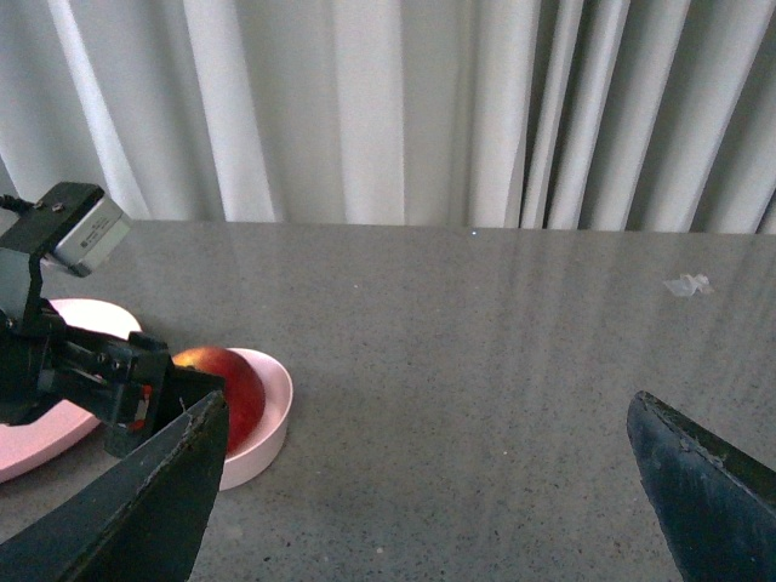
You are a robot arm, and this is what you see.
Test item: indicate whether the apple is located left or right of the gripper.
left

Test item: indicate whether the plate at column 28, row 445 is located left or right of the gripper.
left

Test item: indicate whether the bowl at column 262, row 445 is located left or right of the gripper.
left

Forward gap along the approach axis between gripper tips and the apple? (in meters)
0.20 metres

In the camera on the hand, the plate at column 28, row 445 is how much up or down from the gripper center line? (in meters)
down: 0.23 metres

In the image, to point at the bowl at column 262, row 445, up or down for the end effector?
down

